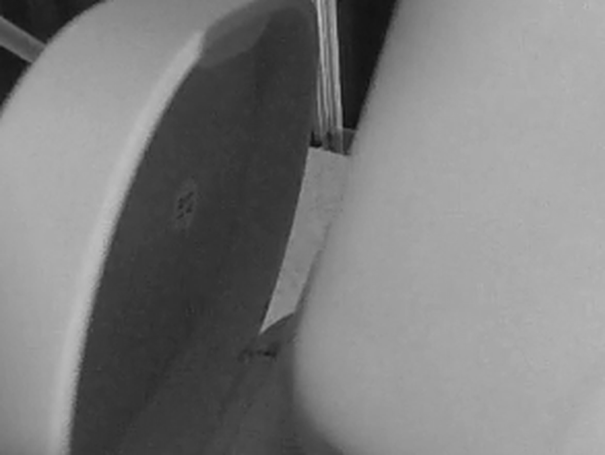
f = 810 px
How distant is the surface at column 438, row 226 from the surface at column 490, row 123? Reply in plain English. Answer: The estimated distance from the surface at column 438, row 226 to the surface at column 490, row 123 is 0.2 inches.
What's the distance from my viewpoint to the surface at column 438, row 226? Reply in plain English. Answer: In this image, the depth of the surface at column 438, row 226 is roughly 1.3 inches.
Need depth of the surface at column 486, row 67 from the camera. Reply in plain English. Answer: In this image, the depth of the surface at column 486, row 67 is roughly 1.2 inches.
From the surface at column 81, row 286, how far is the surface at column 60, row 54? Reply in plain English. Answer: distance from the surface at column 81, row 286 to the surface at column 60, row 54 is roughly 0.5 inches
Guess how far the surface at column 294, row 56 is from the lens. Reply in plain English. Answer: The distance between the lens and the surface at column 294, row 56 is 3.0 inches.
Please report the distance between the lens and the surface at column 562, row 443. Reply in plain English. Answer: The range from the camera to the surface at column 562, row 443 is 1.4 inches.
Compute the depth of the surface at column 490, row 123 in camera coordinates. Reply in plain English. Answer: Measured from the camera, the surface at column 490, row 123 is 1.2 inches away.
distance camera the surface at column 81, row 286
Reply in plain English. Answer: The estimated depth of the surface at column 81, row 286 from the camera is 1.5 inches.
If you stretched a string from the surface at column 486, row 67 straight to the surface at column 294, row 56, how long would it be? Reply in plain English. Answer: From the surface at column 486, row 67 to the surface at column 294, row 56 it is 1.9 inches.
